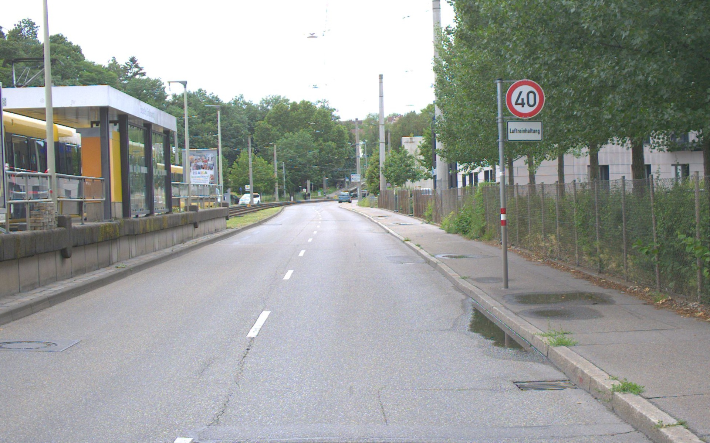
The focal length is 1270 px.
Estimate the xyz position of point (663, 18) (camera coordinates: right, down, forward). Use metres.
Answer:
(3.61, -2.29, 14.70)

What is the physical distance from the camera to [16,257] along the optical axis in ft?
56.8

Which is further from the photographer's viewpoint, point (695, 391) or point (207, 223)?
point (207, 223)

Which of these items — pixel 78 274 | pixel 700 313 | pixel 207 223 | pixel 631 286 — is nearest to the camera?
pixel 700 313

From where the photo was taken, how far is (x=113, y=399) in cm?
1021

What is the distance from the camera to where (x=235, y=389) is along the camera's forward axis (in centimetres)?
1072

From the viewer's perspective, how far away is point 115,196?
85.3ft

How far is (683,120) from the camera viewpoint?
15330mm

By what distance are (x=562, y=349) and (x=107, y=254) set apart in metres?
13.8

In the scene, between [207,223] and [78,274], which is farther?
[207,223]

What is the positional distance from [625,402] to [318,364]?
381 cm

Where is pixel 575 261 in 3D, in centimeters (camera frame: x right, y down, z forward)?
(433, 86, 2461)

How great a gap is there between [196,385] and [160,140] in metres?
21.8

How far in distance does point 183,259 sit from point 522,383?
20.4 metres

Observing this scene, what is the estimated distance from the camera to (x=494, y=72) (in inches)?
1124

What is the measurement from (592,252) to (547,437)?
550 inches

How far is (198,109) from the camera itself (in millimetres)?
40497

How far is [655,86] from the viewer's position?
16.1 m

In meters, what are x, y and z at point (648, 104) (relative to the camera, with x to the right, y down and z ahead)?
(3.87, -1.46, 16.57)

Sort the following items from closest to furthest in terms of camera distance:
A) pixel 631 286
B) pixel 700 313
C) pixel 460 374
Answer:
pixel 460 374, pixel 700 313, pixel 631 286

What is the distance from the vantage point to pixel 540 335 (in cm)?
1351

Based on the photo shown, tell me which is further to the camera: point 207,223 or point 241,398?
point 207,223

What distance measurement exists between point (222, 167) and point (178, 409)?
1682 inches
